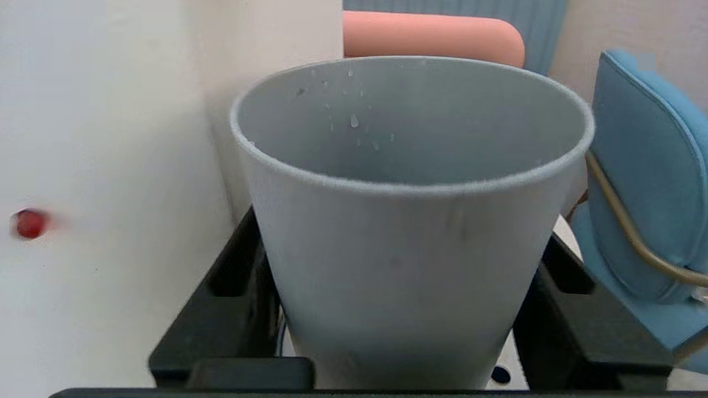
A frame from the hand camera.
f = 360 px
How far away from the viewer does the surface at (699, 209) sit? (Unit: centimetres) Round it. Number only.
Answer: 42
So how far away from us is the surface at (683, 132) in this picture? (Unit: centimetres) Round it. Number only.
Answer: 42
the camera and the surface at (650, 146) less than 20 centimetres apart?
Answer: no
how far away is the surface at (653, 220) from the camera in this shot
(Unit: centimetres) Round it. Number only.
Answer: 50
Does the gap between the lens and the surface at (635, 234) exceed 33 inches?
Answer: no
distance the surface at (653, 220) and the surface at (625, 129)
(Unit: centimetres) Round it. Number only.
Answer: 15
